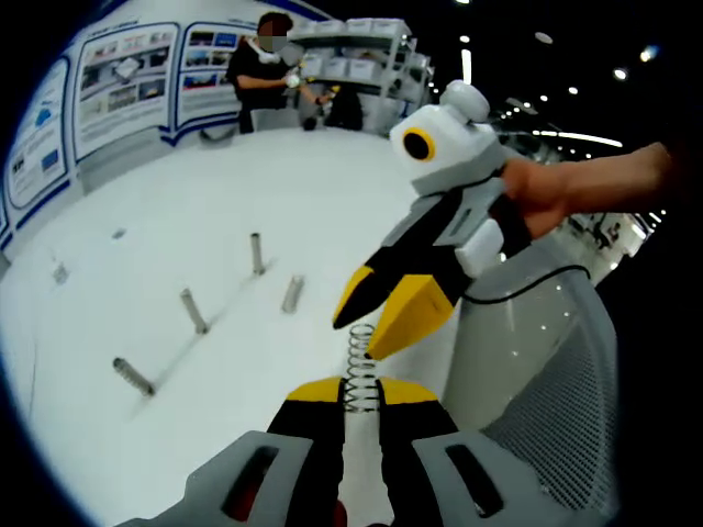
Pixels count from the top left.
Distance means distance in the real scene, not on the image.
<question>Please give distance of the spot at pixel (460,186) from the spot at pixel (468,384).</question>
<answer>About 20.7 cm</answer>
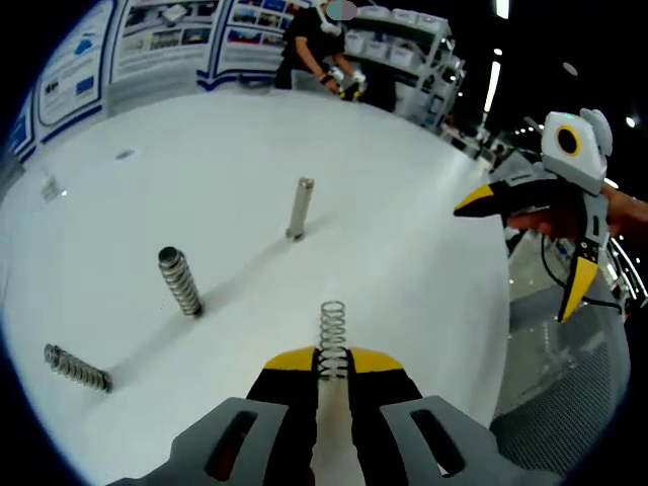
<question>Please give distance of the bare pin seen at (299,209) from the spot at pixel (346,185).</question>
<answer>About 14.1 cm</answer>
